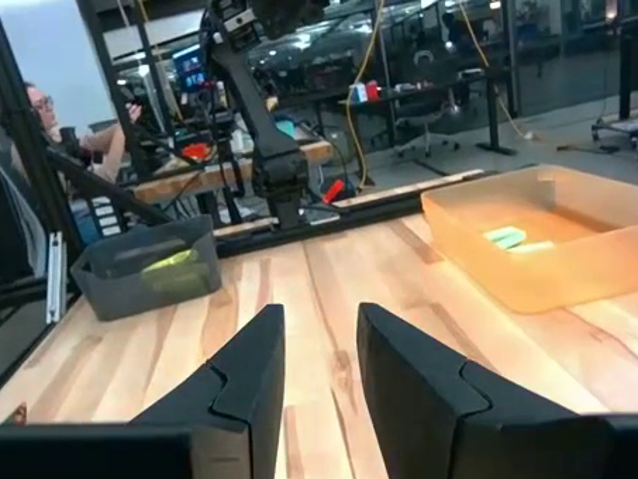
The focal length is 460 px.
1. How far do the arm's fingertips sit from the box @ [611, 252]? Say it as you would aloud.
Forty centimetres
